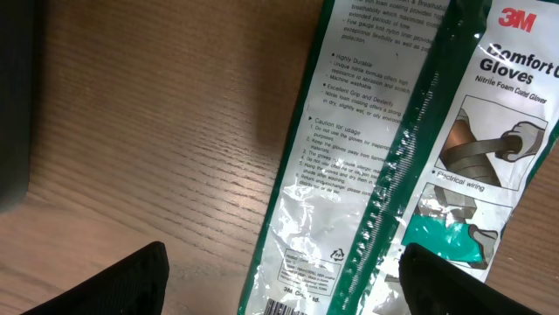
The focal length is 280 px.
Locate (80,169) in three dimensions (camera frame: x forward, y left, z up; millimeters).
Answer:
(181, 129, -7)

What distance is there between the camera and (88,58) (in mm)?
164

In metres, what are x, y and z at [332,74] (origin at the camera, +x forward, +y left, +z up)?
(0.143, -0.025, 0.042)

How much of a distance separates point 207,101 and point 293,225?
0.087 metres

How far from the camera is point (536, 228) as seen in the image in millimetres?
165

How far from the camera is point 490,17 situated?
0.127 m

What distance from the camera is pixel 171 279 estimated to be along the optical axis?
0.632ft

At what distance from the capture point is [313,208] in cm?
16.1

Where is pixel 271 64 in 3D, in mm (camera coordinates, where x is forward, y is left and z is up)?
(155, 6, 51)

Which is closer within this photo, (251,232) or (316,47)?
(316,47)

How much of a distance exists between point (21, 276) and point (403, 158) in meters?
0.275

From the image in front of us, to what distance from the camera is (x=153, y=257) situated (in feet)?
0.298

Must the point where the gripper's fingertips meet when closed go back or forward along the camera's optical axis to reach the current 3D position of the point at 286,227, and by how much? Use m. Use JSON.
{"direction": "forward", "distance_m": 0.071}

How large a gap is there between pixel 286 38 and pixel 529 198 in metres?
0.165

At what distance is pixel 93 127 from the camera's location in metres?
0.173

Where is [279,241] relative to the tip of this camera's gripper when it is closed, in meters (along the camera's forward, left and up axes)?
(0.073, 0.000, -0.015)

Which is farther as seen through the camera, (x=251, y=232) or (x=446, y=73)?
(x=251, y=232)

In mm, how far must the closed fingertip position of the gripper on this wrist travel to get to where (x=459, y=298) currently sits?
52

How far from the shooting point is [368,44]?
5.39 inches

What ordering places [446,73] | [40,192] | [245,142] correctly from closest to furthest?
1. [446,73]
2. [245,142]
3. [40,192]

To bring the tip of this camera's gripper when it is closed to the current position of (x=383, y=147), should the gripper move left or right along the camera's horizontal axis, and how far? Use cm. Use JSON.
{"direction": "right", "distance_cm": 5.4}

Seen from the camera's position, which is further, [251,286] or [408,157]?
[251,286]

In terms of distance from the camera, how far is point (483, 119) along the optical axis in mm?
138

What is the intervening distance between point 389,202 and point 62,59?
20.6 centimetres

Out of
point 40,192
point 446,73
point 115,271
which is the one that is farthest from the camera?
point 40,192

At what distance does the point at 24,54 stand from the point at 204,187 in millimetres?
126

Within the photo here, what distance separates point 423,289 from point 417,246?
0.013 metres
